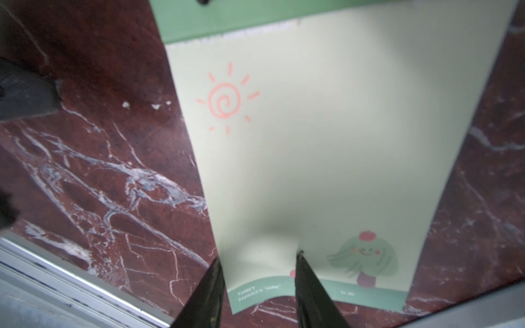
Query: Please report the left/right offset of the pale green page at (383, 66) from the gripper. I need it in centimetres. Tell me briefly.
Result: Should be 4.0 cm to the right.
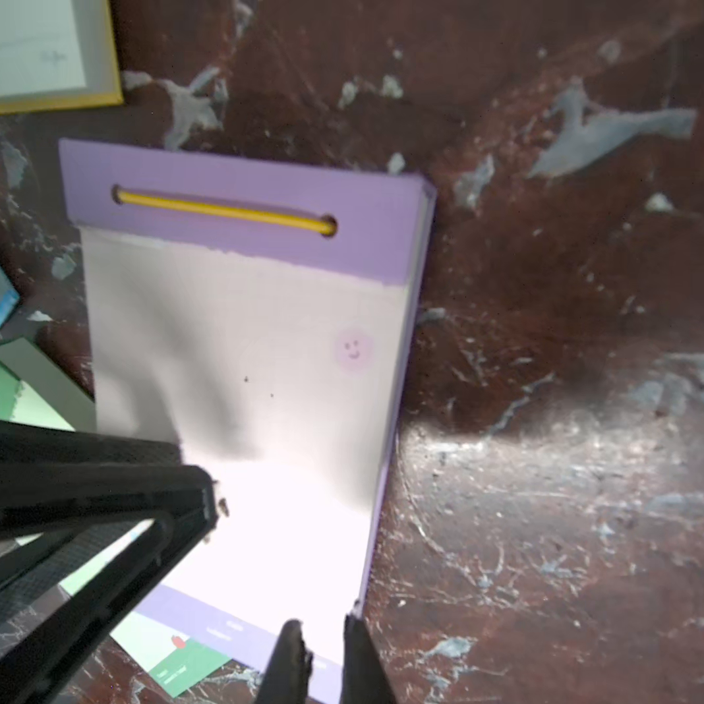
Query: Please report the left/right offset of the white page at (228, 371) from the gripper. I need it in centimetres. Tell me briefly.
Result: Should be 2.5 cm to the left.
